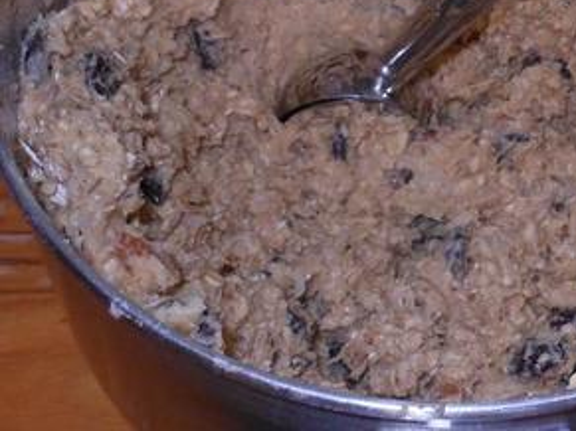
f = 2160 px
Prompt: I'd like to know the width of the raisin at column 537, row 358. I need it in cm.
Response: Around 1 centimetre across.

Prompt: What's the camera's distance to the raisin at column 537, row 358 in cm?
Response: Somewhere near 53 centimetres.

